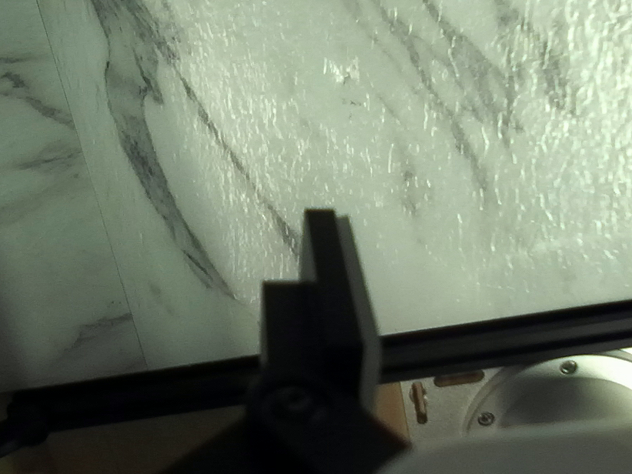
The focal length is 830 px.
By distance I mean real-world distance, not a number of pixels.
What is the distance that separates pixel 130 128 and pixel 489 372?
0.837 feet

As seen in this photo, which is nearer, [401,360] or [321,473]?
[321,473]

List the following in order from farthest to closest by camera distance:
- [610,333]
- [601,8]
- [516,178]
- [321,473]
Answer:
[610,333], [516,178], [601,8], [321,473]

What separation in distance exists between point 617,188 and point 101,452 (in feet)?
1.113

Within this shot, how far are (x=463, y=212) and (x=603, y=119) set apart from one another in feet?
0.270

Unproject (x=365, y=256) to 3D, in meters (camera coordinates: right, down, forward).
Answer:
(0.026, 0.011, 0.461)

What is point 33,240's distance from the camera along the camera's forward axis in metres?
0.452

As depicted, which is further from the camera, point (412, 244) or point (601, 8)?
point (412, 244)

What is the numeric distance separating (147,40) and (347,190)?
0.130 meters

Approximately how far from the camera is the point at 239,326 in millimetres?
478

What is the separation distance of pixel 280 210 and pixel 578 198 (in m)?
0.156

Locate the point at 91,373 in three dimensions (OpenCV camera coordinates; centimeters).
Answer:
(-13.6, 8.3, 48.8)

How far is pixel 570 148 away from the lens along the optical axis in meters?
0.440

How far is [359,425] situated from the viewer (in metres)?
0.098

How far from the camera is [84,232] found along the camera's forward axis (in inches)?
17.76

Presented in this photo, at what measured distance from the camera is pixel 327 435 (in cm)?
9.7

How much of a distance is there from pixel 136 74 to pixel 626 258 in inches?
10.98

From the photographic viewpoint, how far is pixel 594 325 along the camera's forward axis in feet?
1.582

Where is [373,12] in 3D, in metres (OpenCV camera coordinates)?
(0.027, -0.109, 0.409)

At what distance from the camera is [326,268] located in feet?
0.400

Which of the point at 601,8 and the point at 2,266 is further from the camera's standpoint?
the point at 2,266

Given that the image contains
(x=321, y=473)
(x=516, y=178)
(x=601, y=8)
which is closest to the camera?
(x=321, y=473)

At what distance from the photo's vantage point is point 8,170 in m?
0.435
